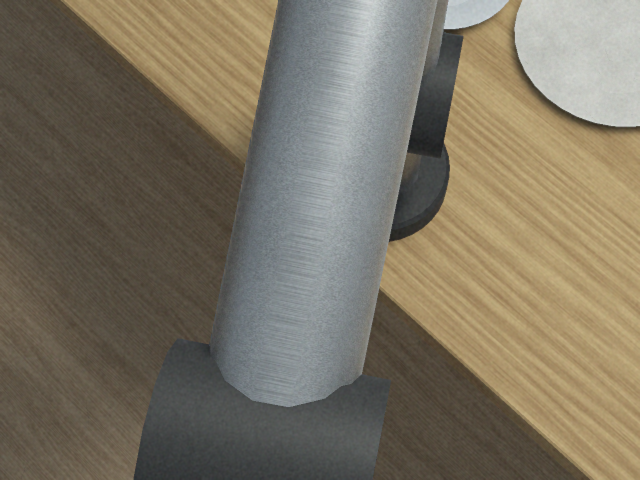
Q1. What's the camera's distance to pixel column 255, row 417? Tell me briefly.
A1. It's roughly 64.9 centimetres from the lens.

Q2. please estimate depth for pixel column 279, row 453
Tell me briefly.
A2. 64.1 centimetres.

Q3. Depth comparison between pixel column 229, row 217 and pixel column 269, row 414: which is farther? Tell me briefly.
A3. It's pixel column 229, row 217.

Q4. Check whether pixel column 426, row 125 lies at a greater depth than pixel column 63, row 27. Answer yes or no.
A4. no

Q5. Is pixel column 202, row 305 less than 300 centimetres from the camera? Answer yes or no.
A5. yes

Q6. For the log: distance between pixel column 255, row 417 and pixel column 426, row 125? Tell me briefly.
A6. Estimated: 49.0 centimetres.

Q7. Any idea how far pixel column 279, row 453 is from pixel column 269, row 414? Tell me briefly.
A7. Straight line: 2.1 centimetres.

